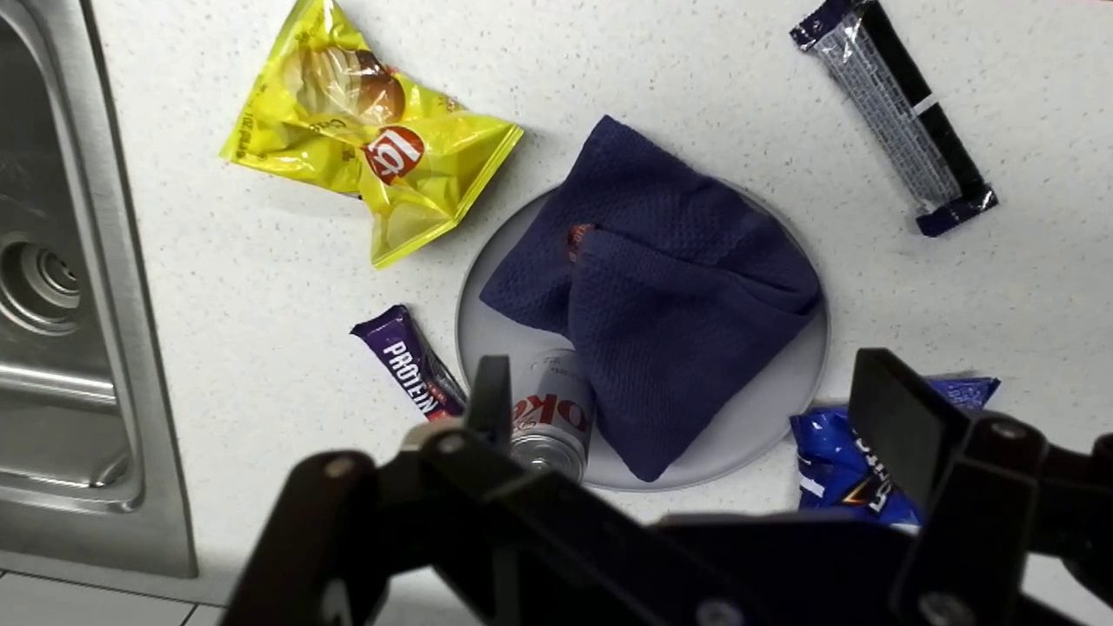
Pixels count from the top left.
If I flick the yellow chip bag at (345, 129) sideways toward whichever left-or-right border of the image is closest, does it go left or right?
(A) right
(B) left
B
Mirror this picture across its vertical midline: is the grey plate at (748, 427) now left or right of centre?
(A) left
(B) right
A
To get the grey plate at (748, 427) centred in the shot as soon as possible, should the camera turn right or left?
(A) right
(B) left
A
